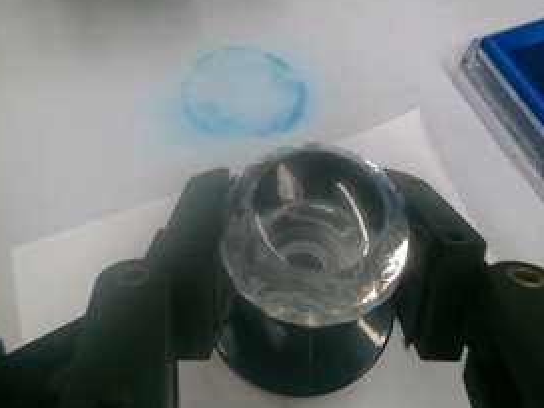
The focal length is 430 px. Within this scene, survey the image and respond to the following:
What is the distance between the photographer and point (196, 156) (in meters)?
0.158

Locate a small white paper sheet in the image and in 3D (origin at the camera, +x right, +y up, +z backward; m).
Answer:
(70, 253), at (-0.066, -0.016, -0.142)

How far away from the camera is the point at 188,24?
0.184 meters

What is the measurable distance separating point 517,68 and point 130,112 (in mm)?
145

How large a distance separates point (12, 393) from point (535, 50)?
190 mm

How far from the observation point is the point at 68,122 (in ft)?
0.534

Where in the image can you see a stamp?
[309,239]

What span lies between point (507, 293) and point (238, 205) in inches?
1.99

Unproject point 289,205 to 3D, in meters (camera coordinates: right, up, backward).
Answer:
(0.004, 0.000, -0.093)

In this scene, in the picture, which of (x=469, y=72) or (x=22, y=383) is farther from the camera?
(x=469, y=72)

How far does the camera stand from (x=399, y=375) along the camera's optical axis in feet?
0.423

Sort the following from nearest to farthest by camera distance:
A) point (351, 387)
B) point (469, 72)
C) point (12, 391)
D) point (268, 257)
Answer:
point (12, 391)
point (268, 257)
point (351, 387)
point (469, 72)

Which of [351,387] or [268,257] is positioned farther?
[351,387]

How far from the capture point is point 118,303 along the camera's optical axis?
2.60 inches

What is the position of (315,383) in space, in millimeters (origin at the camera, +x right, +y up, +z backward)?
(9, -39, -94)

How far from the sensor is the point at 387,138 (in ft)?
0.531

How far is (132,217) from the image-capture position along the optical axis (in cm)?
14.7

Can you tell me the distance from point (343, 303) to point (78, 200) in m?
0.107

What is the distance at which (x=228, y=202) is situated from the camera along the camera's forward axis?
9.2 centimetres
